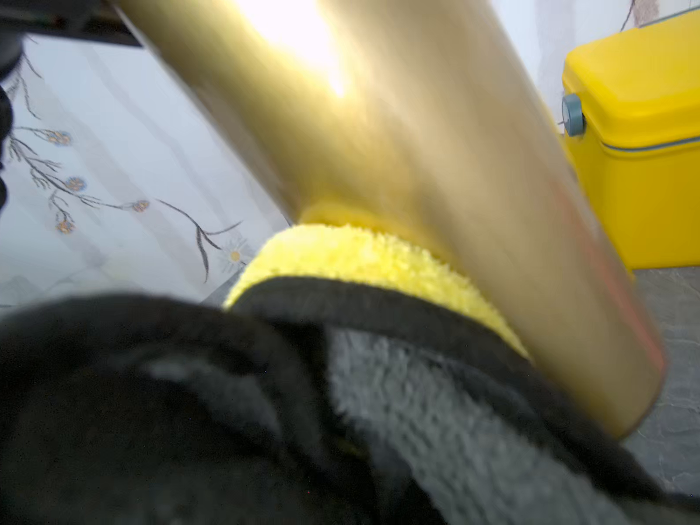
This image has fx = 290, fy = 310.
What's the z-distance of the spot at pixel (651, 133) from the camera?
191 millimetres
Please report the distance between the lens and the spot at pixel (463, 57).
58 millimetres
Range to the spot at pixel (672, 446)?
180 millimetres
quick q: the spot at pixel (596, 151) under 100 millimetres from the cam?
no
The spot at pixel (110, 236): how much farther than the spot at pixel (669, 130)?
349 millimetres
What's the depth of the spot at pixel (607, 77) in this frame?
235 millimetres
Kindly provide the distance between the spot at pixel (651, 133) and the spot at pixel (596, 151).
42 millimetres
